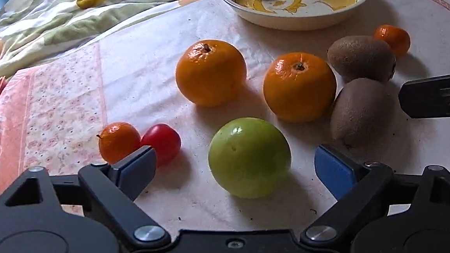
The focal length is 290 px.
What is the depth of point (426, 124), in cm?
20.8
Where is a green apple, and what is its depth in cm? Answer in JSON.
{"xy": [250, 157], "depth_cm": 16.7}
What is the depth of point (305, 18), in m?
0.279
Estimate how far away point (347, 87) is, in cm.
21.1
